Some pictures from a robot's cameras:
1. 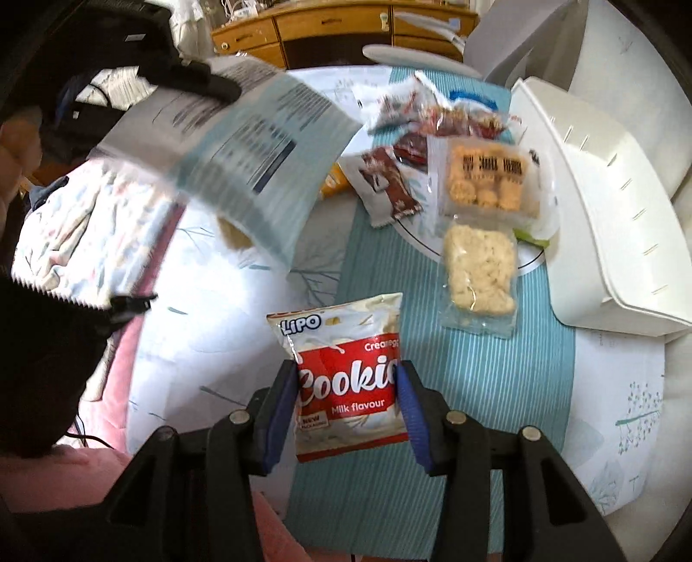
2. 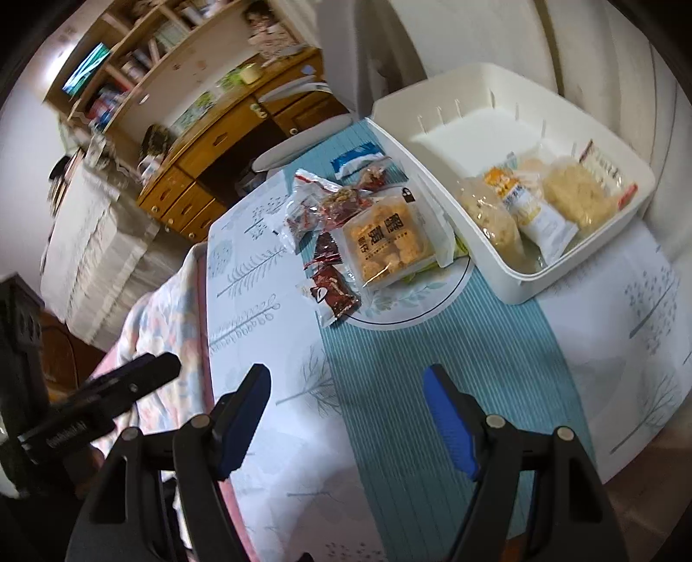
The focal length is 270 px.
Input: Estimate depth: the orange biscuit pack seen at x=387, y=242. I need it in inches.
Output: roughly 9.9 inches
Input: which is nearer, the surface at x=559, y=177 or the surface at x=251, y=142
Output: the surface at x=559, y=177
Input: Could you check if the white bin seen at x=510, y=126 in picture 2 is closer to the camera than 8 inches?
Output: no
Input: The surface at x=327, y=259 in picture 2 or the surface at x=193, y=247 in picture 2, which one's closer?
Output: the surface at x=327, y=259 in picture 2
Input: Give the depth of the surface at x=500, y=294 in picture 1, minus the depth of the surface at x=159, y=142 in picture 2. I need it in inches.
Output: -36.1 inches
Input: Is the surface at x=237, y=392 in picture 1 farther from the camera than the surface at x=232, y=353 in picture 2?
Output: no
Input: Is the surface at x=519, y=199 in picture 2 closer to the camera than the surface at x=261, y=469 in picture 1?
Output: no
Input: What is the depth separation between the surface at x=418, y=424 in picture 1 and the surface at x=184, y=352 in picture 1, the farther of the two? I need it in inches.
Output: roughly 5.4 inches
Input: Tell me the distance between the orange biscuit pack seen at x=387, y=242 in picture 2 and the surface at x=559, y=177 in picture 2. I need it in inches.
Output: roughly 7.8 inches
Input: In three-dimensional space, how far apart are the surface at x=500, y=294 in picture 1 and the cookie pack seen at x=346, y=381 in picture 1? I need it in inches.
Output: roughly 5.3 inches
